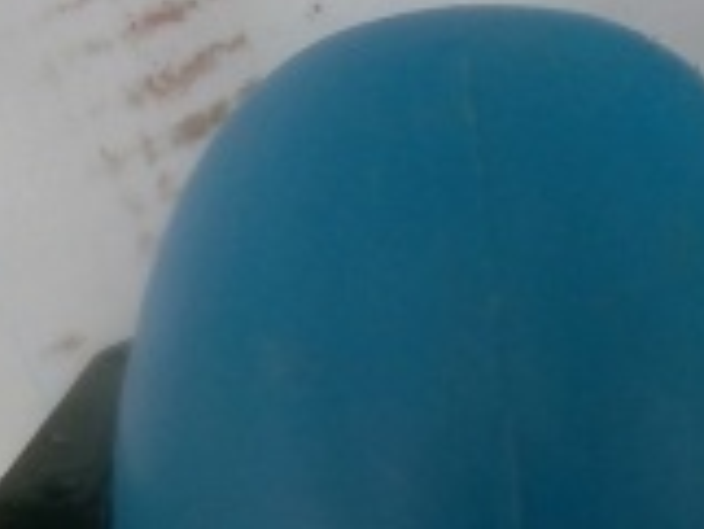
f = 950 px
Could you tell me how far apart the point at x=155, y=356 and the point at x=609, y=247 really are (millimeters)? No need to be exact. Spell it out.
Answer:
Thirty-seven millimetres
Depth reading at the point at x=395, y=369 (millimeters)? No need to be exact. Spell it out.
Answer:
Sixty-nine millimetres
Estimate the distance from the camera to the point at x=658, y=487. In millimeters, please. No need to be exact. Spell it out.
Answer:
Sixty-six millimetres
Find the distance between the point at x=570, y=150 and the camera. In millimeters, please. No need to be exact. Spell it out.
Answer:
Seventy-eight millimetres
is the camera less than 40 millimetres away from the point at x=575, y=76
Answer:
No
